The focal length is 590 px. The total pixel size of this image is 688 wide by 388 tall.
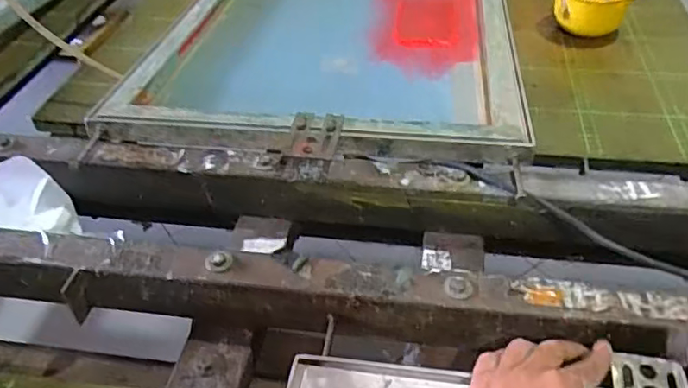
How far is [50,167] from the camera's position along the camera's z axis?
2.078 ft

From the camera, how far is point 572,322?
1.487ft

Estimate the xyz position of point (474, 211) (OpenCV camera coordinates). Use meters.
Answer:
(0.129, 0.017, 0.584)

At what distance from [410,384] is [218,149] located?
0.32 metres

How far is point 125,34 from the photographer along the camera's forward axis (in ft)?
3.21

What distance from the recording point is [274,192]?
1.999ft

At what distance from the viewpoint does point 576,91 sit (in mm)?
752

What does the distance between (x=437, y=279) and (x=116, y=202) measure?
1.206 ft

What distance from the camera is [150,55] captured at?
0.76 m

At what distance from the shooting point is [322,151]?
57.7 cm

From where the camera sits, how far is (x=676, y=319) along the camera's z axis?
1.466 feet

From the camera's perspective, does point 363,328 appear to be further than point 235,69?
No

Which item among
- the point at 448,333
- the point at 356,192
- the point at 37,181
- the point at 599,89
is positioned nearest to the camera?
the point at 448,333

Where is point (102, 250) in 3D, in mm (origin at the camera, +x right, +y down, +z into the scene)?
(-214, 50, 524)

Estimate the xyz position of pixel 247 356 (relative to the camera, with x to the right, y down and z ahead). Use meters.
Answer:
(-0.084, 0.141, 0.513)

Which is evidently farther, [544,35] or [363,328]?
[544,35]

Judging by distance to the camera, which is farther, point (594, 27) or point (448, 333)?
point (594, 27)

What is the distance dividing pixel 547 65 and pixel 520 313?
1.489 ft

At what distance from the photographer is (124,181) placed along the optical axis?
631 mm

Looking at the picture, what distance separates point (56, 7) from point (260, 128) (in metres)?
0.61

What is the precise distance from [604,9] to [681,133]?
0.23 metres

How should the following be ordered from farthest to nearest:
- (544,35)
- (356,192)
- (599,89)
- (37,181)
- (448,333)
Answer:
(544,35)
(599,89)
(37,181)
(356,192)
(448,333)

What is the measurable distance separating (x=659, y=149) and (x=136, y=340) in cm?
108.0
